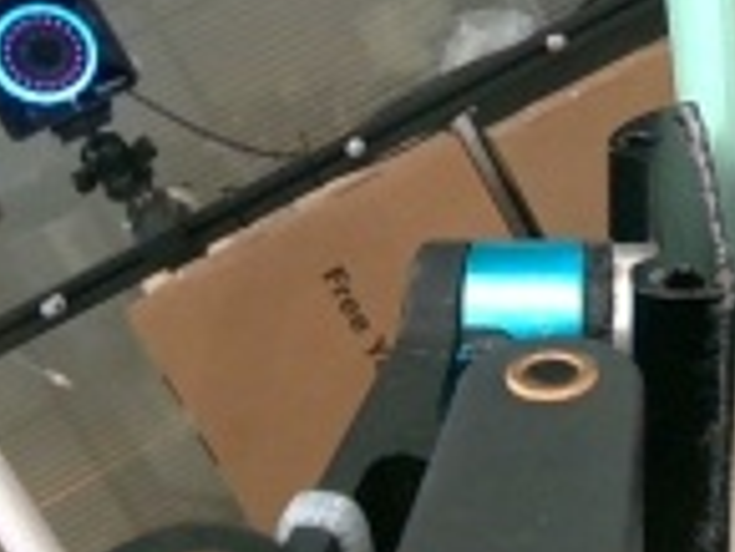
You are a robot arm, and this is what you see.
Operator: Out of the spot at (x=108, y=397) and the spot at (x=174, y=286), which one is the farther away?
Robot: the spot at (x=108, y=397)
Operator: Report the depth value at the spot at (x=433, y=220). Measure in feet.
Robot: 6.4 ft
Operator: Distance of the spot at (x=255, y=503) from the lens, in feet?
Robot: 6.6 ft
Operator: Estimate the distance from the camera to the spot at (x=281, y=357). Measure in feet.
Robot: 6.5 ft
